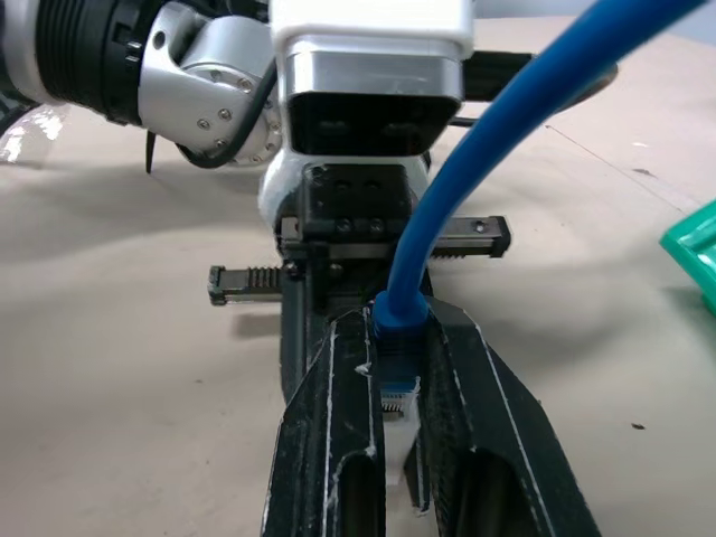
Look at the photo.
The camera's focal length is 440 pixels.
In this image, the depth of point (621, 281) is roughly 18.8 centimeters.
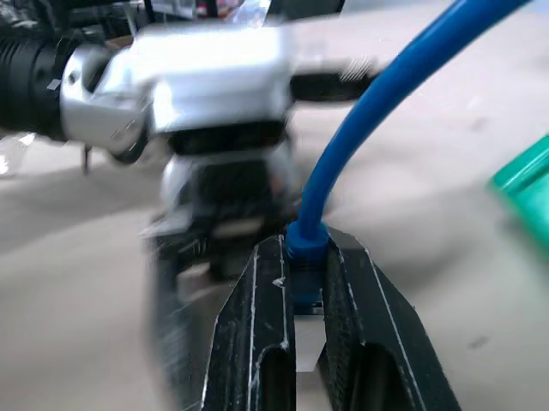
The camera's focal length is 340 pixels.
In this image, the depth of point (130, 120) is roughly 18.2 centimeters.
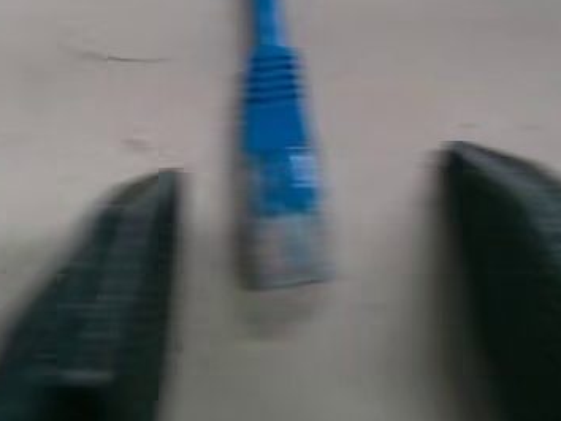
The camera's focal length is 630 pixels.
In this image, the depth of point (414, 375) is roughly 9.2 centimeters.
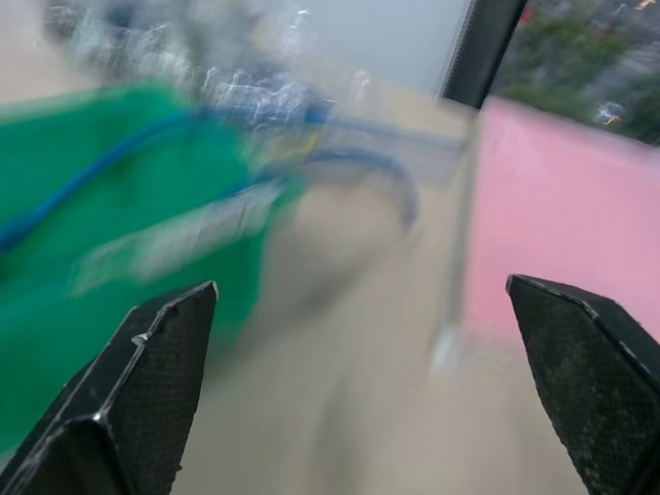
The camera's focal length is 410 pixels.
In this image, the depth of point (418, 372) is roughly 17.1 centimeters.
